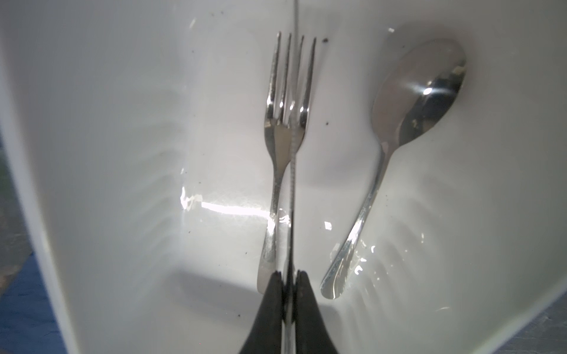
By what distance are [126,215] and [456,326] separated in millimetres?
152

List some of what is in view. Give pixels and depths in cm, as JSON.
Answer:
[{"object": "long thin silver knife", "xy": [293, 184], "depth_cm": 11.9}, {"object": "silver fork", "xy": [281, 146], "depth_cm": 11.2}, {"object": "silver spoon", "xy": [420, 89], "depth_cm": 8.6}]

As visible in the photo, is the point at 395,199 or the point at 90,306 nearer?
the point at 90,306

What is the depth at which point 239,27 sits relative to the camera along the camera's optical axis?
0.094 m

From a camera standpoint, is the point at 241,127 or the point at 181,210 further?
the point at 181,210

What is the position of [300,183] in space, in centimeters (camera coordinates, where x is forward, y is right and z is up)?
(12.2, 0.9, -0.8)

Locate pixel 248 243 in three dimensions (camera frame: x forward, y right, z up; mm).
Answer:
(143, -28, -49)

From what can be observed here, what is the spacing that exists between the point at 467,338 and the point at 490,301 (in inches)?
0.73

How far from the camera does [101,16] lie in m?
0.063

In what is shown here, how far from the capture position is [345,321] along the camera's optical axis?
0.510 feet

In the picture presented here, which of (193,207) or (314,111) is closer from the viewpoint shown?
(314,111)

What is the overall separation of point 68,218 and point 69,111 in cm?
3.4

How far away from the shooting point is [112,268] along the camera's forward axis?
3.58 inches

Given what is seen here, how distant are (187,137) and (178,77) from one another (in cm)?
3.0

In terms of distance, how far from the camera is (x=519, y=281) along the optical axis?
6.7 centimetres

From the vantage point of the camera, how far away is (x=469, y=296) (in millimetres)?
81

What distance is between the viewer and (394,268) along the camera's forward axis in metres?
0.126

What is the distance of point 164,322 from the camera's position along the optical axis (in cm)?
13.5
